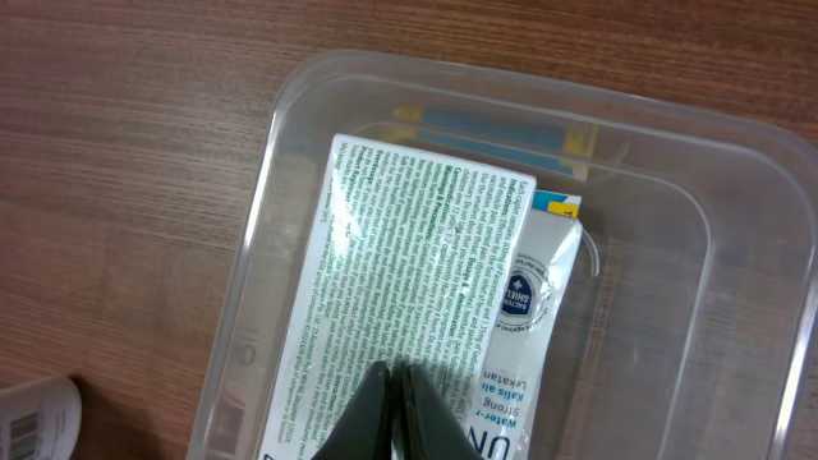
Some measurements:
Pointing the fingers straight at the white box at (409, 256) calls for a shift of 0.1 centimeters to the right and 2.3 centimeters up.
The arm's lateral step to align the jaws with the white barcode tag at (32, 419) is 18.0 centimeters to the left.
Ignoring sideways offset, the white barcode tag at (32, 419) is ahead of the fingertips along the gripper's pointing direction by 6.9 centimeters.
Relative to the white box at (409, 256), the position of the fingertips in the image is lower.
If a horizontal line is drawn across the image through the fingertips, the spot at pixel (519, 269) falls above it.
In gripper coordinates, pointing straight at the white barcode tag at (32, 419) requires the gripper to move down.
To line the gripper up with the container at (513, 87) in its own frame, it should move 5.1 centimeters to the right and 5.0 centimeters up.
